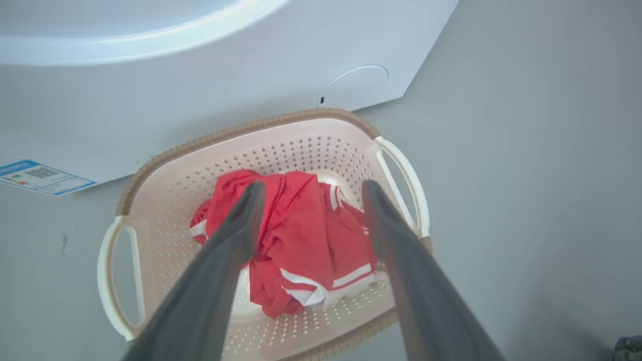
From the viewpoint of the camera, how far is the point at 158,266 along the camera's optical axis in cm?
28.6

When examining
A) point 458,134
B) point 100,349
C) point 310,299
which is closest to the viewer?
point 310,299

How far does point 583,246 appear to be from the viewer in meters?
0.40

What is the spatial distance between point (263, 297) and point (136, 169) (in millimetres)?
284

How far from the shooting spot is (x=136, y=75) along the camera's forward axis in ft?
0.77

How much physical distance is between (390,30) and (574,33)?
656 mm

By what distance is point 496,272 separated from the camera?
38.9 cm

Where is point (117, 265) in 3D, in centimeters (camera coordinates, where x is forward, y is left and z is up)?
(37.9, 31.9, -14.6)

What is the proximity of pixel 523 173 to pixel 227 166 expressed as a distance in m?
0.51

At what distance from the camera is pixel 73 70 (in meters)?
0.21

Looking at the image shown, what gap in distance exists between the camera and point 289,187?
1.157 ft

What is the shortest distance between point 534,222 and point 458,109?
0.808 feet

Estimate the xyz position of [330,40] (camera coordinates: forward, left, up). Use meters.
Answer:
(0.274, -0.013, 0.148)

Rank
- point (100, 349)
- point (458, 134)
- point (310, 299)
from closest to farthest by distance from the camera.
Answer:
point (310, 299) → point (100, 349) → point (458, 134)

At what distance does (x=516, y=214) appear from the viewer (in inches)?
16.51

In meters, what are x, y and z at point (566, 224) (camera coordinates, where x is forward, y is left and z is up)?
(0.413, -0.433, -0.091)

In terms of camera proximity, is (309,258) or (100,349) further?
(100,349)

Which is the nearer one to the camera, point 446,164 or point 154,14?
point 154,14

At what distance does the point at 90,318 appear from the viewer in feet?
1.18

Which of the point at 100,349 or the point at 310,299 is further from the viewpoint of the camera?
the point at 100,349

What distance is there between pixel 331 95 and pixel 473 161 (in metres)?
0.29

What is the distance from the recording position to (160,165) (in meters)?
0.28

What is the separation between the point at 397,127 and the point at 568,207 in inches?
13.26
